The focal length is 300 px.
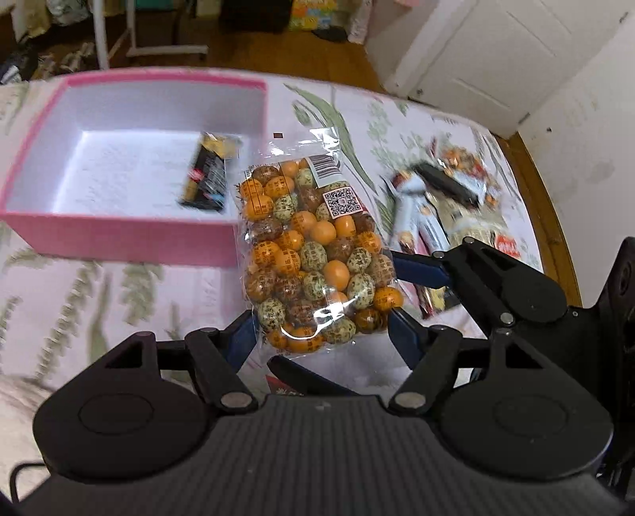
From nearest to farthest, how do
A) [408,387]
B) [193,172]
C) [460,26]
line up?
1. [408,387]
2. [193,172]
3. [460,26]

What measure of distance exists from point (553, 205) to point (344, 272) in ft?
6.003

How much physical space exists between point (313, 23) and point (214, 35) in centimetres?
57.2

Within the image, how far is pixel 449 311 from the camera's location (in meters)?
0.365

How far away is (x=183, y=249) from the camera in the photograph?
271 mm

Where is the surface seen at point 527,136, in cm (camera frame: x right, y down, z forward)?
(133.3, -70.6, 147.7)

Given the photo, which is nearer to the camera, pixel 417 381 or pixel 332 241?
pixel 417 381

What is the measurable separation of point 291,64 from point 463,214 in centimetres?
117.1

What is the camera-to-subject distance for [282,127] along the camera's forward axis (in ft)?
1.413

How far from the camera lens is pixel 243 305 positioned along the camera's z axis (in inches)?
12.34

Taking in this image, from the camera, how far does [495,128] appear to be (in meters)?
1.548

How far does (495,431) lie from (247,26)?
5.523 ft

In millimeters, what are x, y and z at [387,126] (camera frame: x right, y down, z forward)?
(123, -221, 508)

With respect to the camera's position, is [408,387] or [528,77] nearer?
[408,387]

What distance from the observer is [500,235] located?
41.4 cm

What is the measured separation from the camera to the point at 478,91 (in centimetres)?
128.6

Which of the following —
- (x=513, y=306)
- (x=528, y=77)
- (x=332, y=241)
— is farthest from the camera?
(x=528, y=77)

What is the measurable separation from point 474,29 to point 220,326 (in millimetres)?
1482

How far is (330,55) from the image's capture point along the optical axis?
1.321 meters

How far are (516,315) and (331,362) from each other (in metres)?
0.227

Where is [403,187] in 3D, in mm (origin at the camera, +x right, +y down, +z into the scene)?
(121, -86, 423)

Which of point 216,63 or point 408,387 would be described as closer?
point 408,387

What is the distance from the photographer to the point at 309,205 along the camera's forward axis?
0.189 meters
